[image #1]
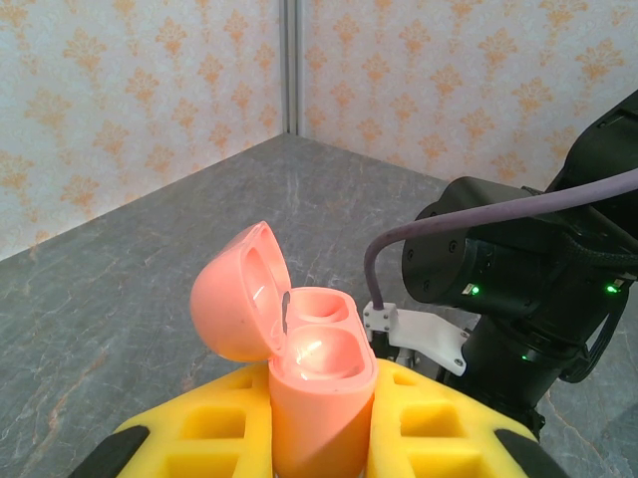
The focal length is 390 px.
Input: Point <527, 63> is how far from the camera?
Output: 23.8 inches from the camera.
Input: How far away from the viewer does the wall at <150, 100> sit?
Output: Estimated at 25.0 inches.
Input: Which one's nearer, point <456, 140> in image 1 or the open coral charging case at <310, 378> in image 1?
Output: The open coral charging case at <310, 378> in image 1 is closest.
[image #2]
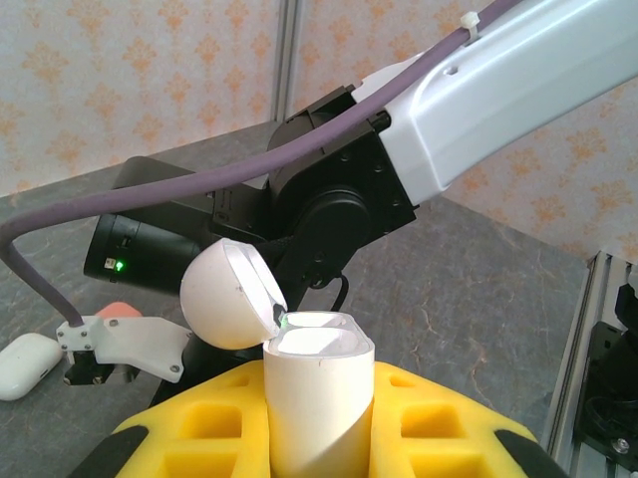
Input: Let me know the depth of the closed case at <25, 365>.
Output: 13.0 inches.
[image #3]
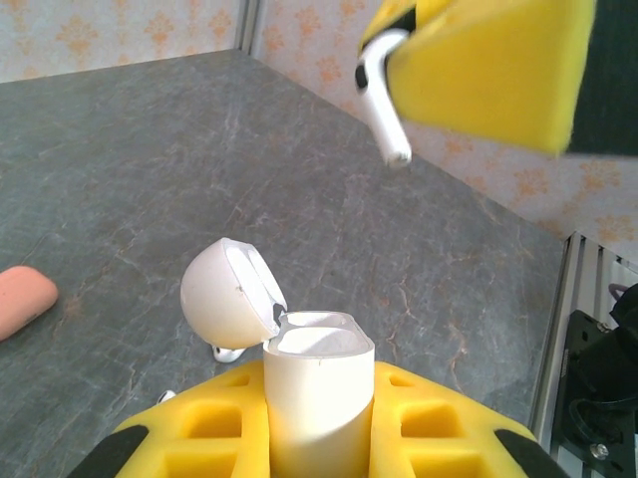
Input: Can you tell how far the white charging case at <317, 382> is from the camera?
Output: 2.6 inches from the camera.
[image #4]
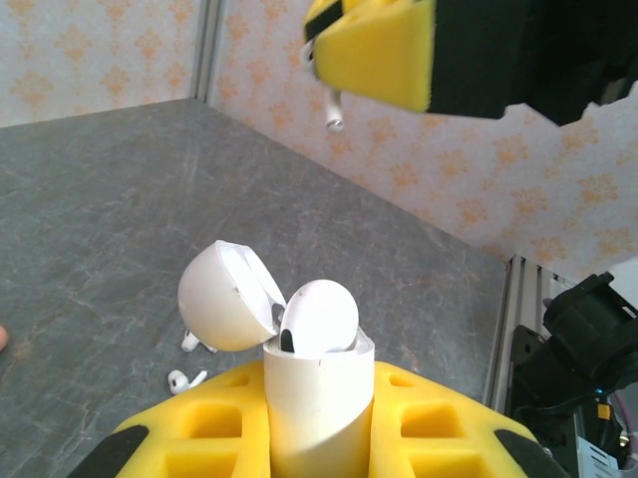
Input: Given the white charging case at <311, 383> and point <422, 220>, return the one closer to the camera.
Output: Closer: the white charging case at <311, 383>
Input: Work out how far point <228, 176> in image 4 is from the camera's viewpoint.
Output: Looks like 24.2 inches.
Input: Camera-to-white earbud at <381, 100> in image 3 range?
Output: Approximately 3.4 inches.
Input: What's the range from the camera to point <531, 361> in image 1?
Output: Looks like 9.1 inches.
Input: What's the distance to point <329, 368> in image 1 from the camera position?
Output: 3.1 inches from the camera.
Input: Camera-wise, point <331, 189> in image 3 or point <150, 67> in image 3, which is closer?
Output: Point <331, 189> in image 3 is closer to the camera.
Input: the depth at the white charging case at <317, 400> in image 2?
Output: It's roughly 2.6 inches from the lens.
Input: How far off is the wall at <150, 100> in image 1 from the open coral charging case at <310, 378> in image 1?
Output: They're about 26.5 inches apart.
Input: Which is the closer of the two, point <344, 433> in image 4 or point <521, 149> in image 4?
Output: Point <344, 433> in image 4 is closer.
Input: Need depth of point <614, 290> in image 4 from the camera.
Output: 13.9 inches or so.
